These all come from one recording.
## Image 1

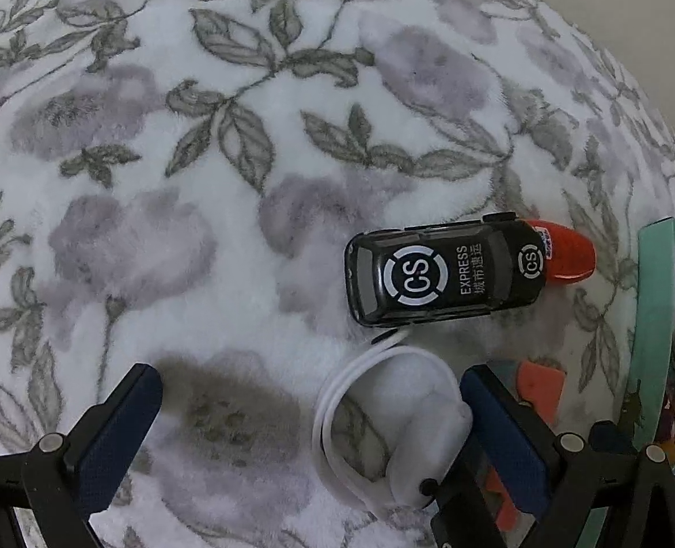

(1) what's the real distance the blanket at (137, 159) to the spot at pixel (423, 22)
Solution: 16.9 centimeters.
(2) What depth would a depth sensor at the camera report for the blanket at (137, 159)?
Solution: 11.7 centimeters.
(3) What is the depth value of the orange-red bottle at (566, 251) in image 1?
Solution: 13.0 centimeters.
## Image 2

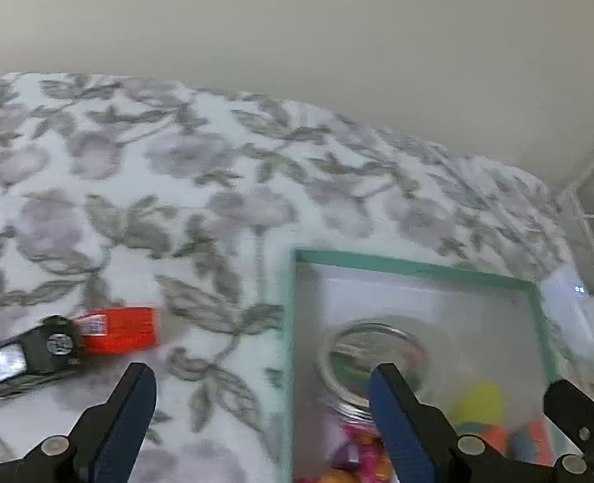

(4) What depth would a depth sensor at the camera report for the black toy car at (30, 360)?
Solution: 16.1 centimeters.
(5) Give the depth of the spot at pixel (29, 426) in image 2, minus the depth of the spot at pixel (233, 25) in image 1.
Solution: 3.0 centimeters.
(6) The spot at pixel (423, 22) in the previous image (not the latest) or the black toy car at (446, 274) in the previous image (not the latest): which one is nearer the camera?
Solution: The black toy car at (446, 274) in the previous image (not the latest).
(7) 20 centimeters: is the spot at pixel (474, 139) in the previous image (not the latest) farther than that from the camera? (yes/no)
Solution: No.
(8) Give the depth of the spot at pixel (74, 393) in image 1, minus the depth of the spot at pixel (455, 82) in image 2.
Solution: -28.9 centimeters.
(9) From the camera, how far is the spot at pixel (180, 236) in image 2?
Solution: 26.1 centimeters.
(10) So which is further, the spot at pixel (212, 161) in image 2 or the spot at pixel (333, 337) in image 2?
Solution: The spot at pixel (212, 161) in image 2.
